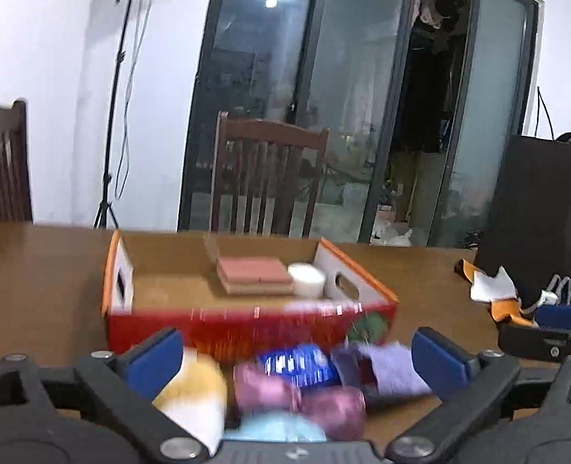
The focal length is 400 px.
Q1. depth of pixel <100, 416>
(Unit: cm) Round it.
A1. 7 centimetres.

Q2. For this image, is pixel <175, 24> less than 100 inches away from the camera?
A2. Yes.

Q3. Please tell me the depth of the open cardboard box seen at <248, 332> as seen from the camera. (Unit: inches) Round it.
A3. 15 inches.

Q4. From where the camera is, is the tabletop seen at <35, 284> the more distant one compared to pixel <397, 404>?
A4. Yes.

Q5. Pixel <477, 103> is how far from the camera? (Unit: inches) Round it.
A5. 94 inches.

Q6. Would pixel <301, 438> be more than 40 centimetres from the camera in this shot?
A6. No.

